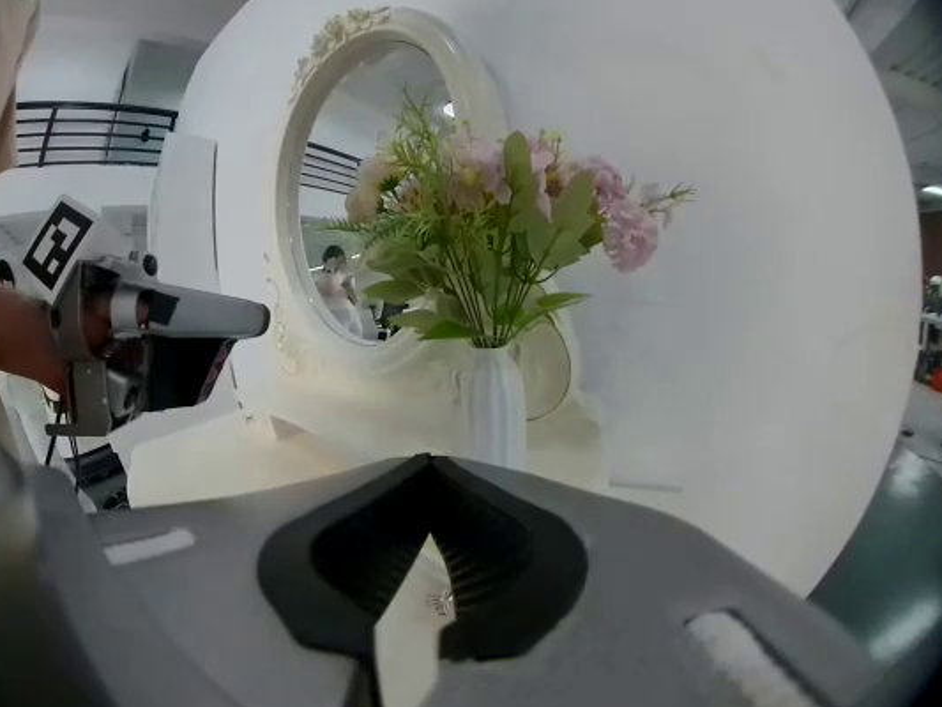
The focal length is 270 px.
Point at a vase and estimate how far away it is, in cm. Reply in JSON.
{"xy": [492, 384], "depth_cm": 22.7}
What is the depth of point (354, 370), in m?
0.47
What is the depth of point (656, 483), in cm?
26.8
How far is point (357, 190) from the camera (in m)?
0.20
